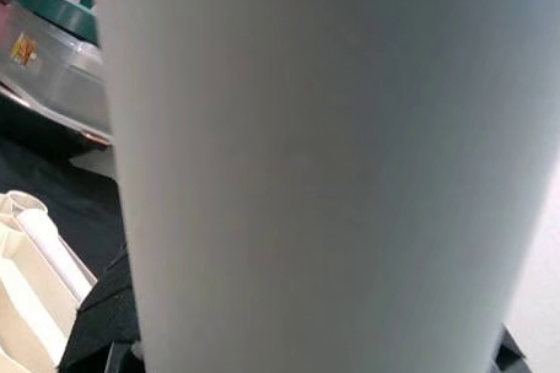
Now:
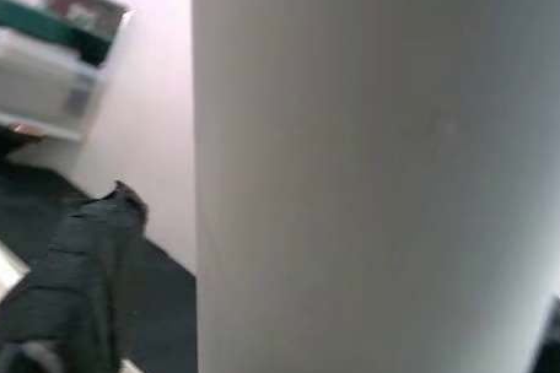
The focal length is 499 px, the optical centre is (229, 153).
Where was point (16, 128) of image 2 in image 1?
[87, 134]
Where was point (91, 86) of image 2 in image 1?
hidden
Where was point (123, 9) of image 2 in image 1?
hidden
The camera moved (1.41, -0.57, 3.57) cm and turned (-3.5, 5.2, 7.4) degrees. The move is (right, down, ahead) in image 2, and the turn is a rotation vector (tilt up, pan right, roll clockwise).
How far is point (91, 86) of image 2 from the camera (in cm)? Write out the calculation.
Same point in image 1: hidden, so can't triangulate
Depth ≈ 101.3 cm
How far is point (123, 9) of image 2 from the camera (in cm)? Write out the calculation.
Same point in image 1: hidden, so can't triangulate
Depth ≈ 103.0 cm
